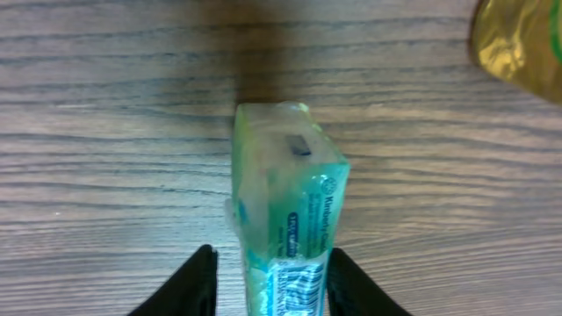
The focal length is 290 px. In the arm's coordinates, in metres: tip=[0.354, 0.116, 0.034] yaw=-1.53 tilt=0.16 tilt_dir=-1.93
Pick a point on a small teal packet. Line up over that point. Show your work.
Small teal packet: pixel (285, 249)
Where the gripper would land: (277, 261)
Error right in the image ≈ 0.000 m
Error up in the image ≈ 0.021 m
Image right, in the arm's axes = (cos(yaw), sin(yaw)) = (cos(-1.53), sin(-1.53)) = (0.041, -0.999)
Image up, in the arm's axes = (-sin(yaw), cos(yaw)) = (0.999, 0.041)
Move = error right × image right + error up × image up = 0.000 × (0.041, -0.999) + 0.021 × (0.999, 0.041) = (0.021, 0.001) m
New position = tip + move = (0.354, 0.116) + (0.021, 0.001) = (0.375, 0.117) m
Length of the move = √(0.021² + 0.001²) = 0.021 m
Lined up to begin with (within 0.02 m)? 0.021 ≥ 0.02, so no
